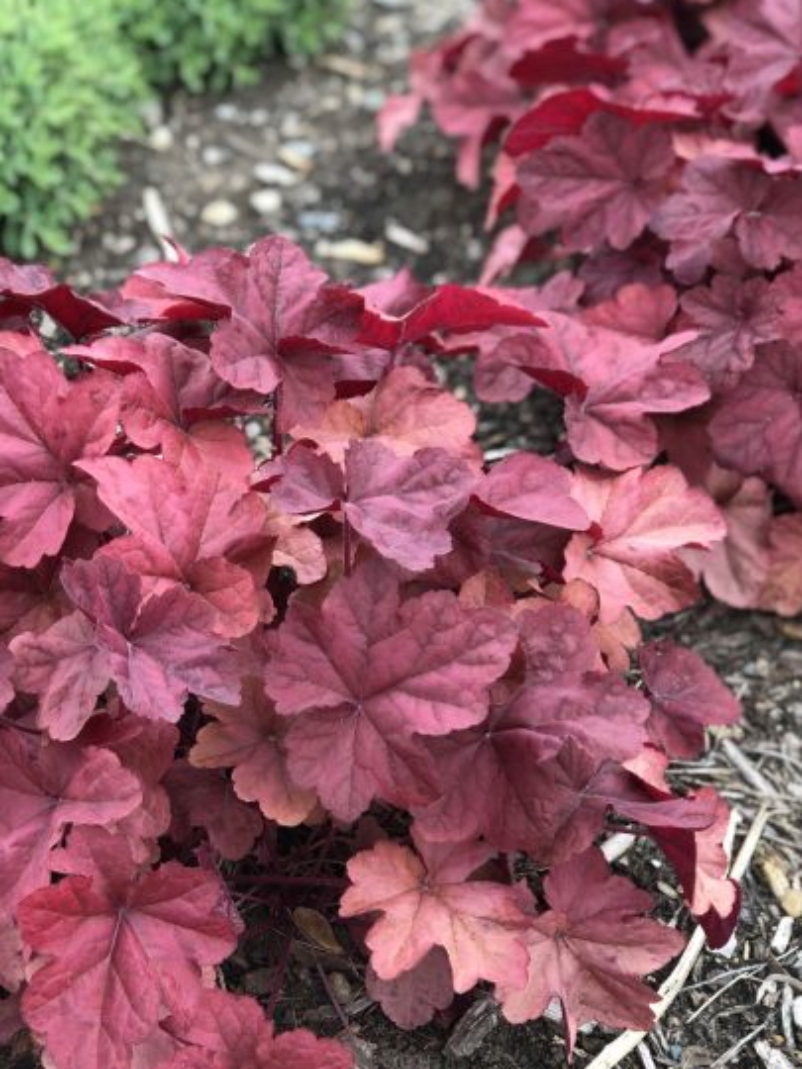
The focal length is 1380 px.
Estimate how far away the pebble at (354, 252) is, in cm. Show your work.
Opposite edges: (316, 244), (384, 257)
Real span: about 5.5 cm
Span in the image = sqrt((384 - 316)^2 + (257 - 244)^2) = 69 px
Distance = focal length * real span / span in the image = 1380 * 5.5 / 69 = 110.0 cm
